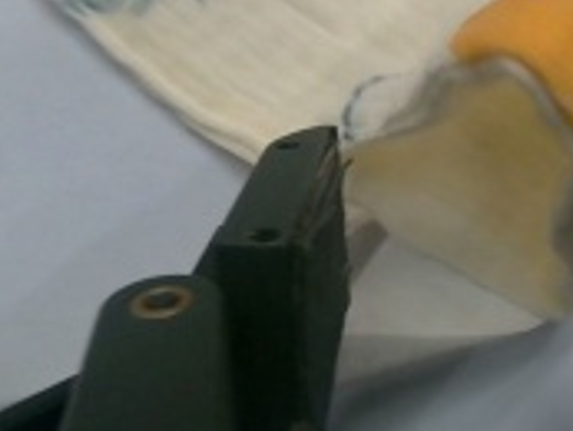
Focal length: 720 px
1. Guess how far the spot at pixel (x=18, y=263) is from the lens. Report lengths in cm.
13 centimetres
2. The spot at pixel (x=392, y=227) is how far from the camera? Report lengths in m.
0.11 metres
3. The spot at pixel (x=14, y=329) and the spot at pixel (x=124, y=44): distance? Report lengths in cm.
6 centimetres
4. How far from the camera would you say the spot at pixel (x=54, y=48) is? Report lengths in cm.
14 centimetres
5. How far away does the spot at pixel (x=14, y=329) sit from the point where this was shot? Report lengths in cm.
12 centimetres
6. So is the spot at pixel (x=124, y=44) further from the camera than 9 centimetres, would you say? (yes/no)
yes
